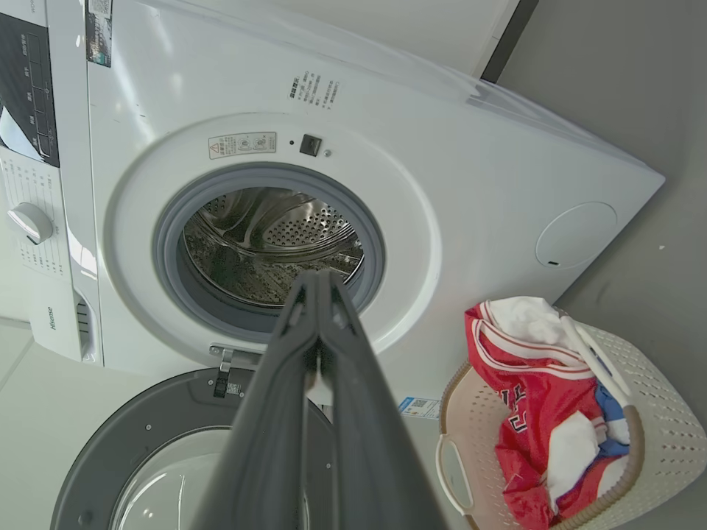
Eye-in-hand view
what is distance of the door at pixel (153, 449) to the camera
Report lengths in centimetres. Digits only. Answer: 53.6
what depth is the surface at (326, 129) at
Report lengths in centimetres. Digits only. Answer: 41.5
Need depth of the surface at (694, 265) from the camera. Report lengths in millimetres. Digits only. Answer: 480
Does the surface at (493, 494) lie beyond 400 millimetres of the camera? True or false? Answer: True
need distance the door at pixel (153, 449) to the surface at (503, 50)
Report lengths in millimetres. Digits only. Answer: 1138
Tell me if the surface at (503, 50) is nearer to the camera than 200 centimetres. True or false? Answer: True
